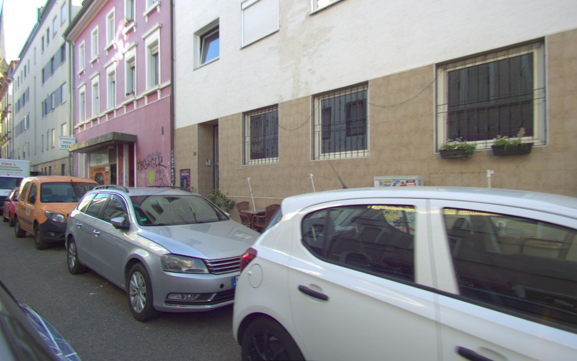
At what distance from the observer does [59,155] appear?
73.9ft

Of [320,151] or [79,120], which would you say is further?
[79,120]

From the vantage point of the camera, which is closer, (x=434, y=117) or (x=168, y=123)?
(x=434, y=117)

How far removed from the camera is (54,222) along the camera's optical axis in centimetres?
686

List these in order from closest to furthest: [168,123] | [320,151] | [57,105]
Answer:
[320,151] < [168,123] < [57,105]

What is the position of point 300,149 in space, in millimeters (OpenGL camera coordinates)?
(371, 685, -6993)

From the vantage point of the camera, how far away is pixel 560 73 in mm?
4010

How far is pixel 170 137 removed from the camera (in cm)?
1096

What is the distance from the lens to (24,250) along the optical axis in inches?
280

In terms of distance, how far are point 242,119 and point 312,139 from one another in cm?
254

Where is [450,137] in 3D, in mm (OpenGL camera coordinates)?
(2801, 683, -5033)

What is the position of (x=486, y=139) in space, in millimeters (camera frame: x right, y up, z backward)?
(3164, 612, -4682)

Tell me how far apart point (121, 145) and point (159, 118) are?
12.4ft

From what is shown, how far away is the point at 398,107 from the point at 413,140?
25.1 inches

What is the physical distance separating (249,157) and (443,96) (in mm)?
5018

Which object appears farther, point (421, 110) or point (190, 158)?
point (190, 158)

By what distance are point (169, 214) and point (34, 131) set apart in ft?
109

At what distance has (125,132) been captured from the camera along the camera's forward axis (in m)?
13.7

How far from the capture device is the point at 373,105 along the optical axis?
5.75m

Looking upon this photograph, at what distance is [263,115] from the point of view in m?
8.68

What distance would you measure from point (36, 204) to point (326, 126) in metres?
7.32

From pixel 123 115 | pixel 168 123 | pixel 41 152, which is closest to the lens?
pixel 168 123

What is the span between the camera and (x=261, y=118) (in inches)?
312
